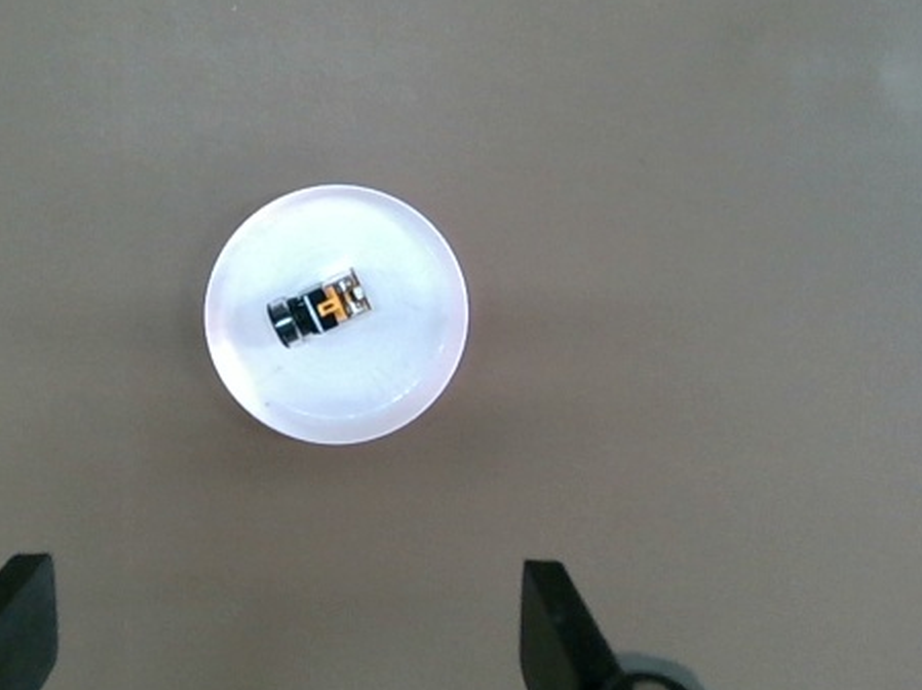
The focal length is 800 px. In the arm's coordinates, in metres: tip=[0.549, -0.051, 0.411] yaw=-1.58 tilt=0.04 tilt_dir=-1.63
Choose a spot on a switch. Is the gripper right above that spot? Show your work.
Switch: pixel (325, 311)
Going straight down, the gripper lands at: (302, 313)
Error right in the image ≈ 0.016 m
Error up in the image ≈ 0.001 m
Image right, in the arm's axes = (cos(yaw), sin(yaw)) = (cos(-1.58), sin(-1.58)) = (-0.009, -1.000)
Image up, in the arm's axes = (-sin(yaw), cos(yaw)) = (1.000, -0.009)
Move = error right × image right + error up × image up = 0.016 × (-0.009, -1.000) + 0.001 × (1.000, -0.009) = (0.001, -0.016) m
Goal = tip + move = (0.549, -0.051) + (0.001, -0.016) = (0.550, -0.067) m
Distance to move = √(0.001² + (-0.016)²) = 0.016 m
Lined up (within 0.02 m)? 0.016 < 0.02, so yes
